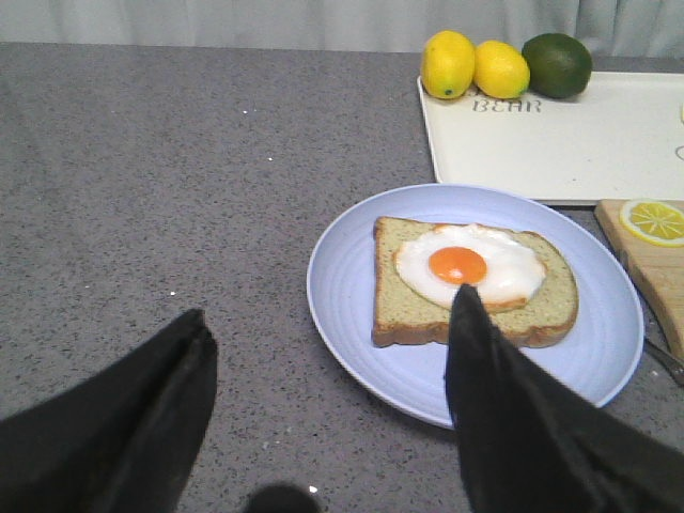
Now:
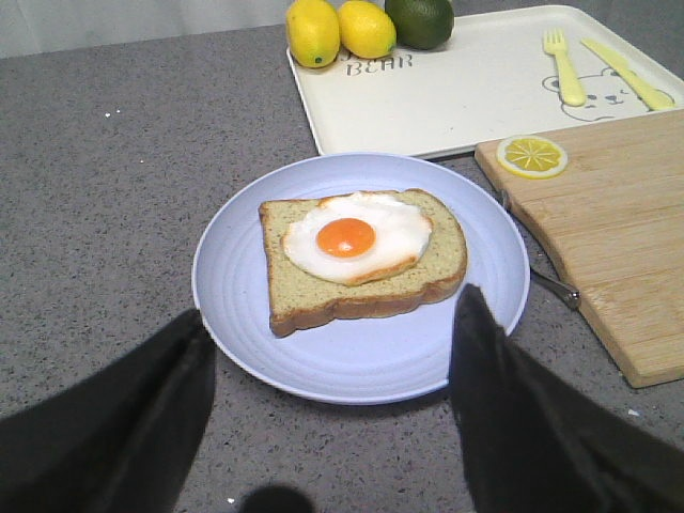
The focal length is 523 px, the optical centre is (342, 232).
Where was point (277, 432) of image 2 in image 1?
[363, 436]
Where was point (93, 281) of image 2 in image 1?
[214, 258]
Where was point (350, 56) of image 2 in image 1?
[478, 92]
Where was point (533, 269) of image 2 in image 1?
[645, 336]
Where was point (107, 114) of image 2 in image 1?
[245, 111]
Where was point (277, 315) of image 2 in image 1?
[380, 325]
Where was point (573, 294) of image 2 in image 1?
[683, 369]
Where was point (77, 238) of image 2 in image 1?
[205, 217]
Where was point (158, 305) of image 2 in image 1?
[269, 292]
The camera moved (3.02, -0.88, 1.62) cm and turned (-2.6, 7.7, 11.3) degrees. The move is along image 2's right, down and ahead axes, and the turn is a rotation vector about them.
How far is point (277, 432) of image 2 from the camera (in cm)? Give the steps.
Match in image 1: (363, 436)
Lens distortion: small
Without the rotation = (363, 436) rotated by (2.6, -7.7, -11.3) degrees = (330, 408)
Parallax in x = 330 - 277 = 53 px
Pixels from centre = 330 - 342 = -12 px
Depth = (focal length * move right - pixels from centre * move ahead) / parallax = (523 * 3.02 - (-12) * 1.62) / 53 = (1579.46 - (-19.44)) / 53 = 1598.9 / 53 = 30.2 cm
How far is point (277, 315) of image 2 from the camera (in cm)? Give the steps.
Match in image 1: (380, 325)
Lens distortion: small
Without the rotation = (380, 325) rotated by (2.6, -7.7, -11.3) degrees = (325, 298)
Parallax in x = 325 - 277 = 48 px
Pixels from centre = 325 - 342 = -17 px
Depth = (focal length * move right - pixels from centre * move ahead) / parallax = (523 * 3.02 - (-17) * 1.62) / 48 = (1579.46 - (-27.54)) / 48 = 1607 / 48 = 33.5 cm
